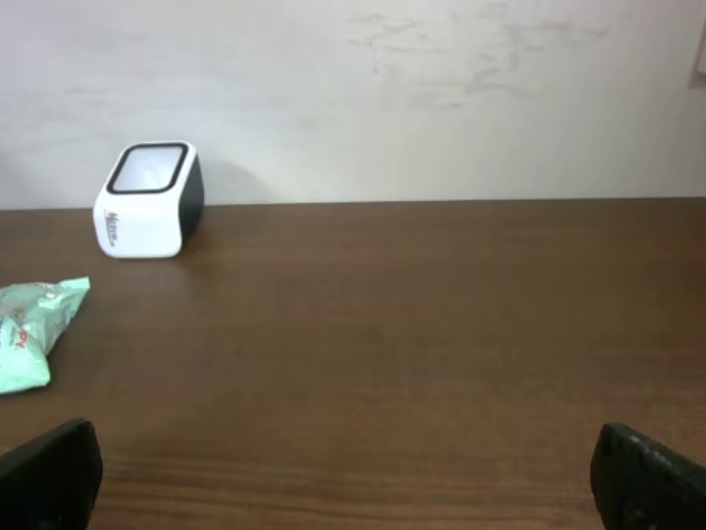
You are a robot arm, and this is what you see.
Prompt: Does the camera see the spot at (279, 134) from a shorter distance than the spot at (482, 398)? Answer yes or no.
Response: No.

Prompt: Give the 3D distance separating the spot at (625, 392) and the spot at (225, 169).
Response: About 48.4cm.

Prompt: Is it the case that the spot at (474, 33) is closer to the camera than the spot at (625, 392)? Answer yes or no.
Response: No.

